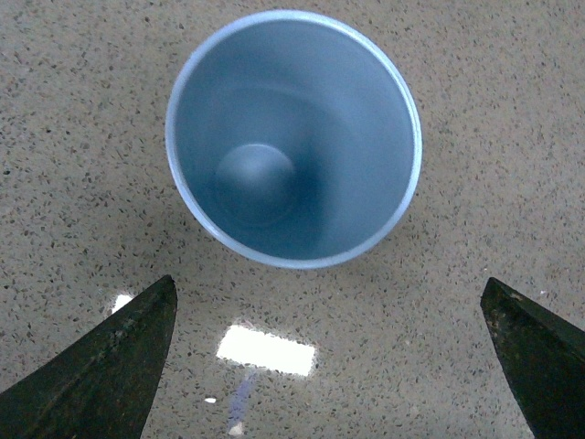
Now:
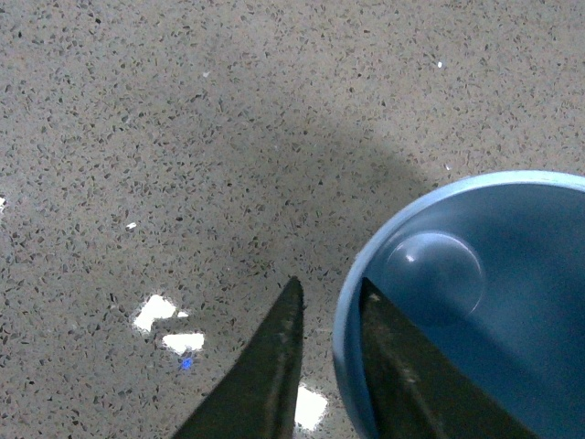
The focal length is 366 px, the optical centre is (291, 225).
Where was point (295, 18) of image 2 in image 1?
out of view
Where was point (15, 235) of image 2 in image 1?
out of view
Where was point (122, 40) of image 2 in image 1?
out of view
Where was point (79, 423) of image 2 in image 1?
out of view
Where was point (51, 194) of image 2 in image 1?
out of view
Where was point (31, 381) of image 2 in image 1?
out of view
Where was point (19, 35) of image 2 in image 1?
out of view
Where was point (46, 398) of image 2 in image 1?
out of view
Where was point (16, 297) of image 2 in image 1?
out of view
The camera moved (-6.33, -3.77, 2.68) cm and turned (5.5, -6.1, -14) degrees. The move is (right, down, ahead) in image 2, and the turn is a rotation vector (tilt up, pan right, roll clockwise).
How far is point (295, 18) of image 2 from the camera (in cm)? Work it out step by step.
In image 1: out of view, so can't triangulate
Depth by eye ≈ 18.8 cm
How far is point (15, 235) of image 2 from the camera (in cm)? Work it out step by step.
In image 1: out of view, so can't triangulate
Depth by eye ≈ 15.8 cm
